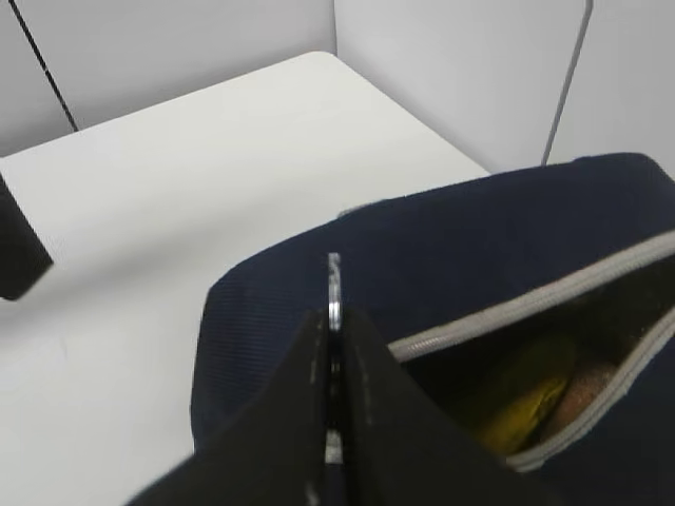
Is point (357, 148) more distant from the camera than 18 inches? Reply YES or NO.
YES
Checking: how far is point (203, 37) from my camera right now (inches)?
Around 27.3 inches.
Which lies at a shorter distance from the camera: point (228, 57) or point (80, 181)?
Point (80, 181) is closer to the camera.
